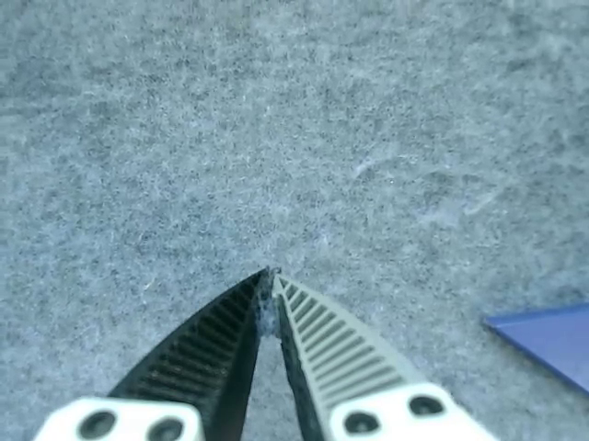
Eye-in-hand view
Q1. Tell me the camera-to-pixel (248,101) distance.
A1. 147 millimeters

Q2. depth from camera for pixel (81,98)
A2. 154 millimeters

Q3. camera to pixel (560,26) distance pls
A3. 132 millimeters

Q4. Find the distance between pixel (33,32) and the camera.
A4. 154 millimeters

